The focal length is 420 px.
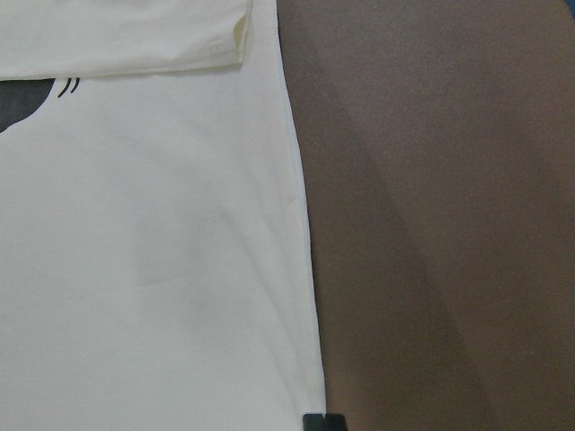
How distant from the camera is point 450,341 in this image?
199mm

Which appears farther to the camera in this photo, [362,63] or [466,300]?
[362,63]

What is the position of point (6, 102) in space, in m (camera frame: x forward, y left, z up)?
(0.309, 0.211, 0.083)

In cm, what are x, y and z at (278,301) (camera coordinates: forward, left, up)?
(22.0, 0.6, -4.6)

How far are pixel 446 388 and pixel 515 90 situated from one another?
15.7cm

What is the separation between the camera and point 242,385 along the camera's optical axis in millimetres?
218

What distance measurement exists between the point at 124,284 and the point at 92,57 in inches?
6.55

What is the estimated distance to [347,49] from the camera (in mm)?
250

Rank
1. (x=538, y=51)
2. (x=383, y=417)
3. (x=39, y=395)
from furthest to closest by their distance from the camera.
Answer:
1. (x=39, y=395)
2. (x=538, y=51)
3. (x=383, y=417)

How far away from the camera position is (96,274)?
253 mm

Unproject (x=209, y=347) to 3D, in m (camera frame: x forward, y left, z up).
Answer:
(0.226, 0.043, -0.073)

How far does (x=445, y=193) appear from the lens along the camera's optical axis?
0.709 ft

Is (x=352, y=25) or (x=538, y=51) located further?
(x=352, y=25)

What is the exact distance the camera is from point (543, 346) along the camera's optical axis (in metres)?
0.19

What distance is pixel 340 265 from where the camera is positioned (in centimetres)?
22.0

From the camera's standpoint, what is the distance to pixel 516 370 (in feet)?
0.62

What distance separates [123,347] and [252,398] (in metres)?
0.08

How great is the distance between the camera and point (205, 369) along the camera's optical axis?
22.4 centimetres

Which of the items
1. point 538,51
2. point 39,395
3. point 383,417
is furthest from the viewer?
point 39,395

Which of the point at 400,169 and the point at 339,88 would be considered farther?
the point at 339,88

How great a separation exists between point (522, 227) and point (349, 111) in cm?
10.9

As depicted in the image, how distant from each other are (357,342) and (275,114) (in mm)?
138

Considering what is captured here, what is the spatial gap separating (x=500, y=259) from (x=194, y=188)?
0.17m
